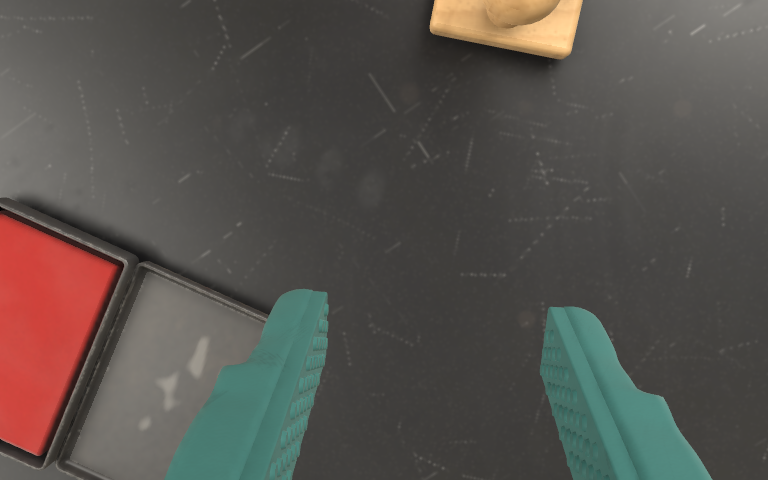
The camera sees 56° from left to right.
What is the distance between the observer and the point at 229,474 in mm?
100

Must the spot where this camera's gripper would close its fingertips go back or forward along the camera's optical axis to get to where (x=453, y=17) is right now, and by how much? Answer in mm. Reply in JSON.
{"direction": "forward", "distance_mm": 140}

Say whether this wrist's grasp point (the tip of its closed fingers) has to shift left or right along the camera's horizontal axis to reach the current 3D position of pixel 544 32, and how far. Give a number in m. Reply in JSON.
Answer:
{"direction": "right", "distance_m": 0.057}

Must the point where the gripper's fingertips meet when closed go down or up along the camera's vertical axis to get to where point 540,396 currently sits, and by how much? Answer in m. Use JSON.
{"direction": "down", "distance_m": 0.052}

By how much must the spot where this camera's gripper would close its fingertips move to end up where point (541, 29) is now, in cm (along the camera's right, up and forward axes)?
(5.5, 11.1, 13.9)

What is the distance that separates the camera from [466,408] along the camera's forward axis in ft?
1.117

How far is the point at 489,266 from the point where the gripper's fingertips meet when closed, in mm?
171

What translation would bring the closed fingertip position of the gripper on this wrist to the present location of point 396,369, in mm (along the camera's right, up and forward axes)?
(-6, -40, 173)

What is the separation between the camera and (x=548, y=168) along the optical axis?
1.077 ft

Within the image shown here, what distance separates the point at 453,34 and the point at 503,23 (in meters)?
0.022

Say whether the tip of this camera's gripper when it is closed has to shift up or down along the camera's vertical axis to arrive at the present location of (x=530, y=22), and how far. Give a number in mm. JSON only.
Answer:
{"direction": "up", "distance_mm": 101}

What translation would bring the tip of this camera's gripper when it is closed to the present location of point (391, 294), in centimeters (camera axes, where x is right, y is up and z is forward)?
(-0.8, -0.4, 17.0)

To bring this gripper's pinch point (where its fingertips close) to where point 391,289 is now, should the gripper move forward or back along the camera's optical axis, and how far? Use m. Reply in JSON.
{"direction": "forward", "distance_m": 0.170}

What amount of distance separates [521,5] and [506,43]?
0.056m

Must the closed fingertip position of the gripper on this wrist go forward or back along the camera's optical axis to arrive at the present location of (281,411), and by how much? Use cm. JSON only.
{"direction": "back", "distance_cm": 5.0}

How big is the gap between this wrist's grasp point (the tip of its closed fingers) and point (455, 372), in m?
0.178

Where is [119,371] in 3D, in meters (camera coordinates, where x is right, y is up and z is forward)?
(-0.126, -0.063, 0.343)

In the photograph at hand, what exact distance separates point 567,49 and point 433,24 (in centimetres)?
5.8

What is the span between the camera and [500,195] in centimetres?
33.0

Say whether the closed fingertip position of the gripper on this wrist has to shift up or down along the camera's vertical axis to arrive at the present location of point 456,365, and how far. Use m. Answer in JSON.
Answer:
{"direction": "down", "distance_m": 0.038}
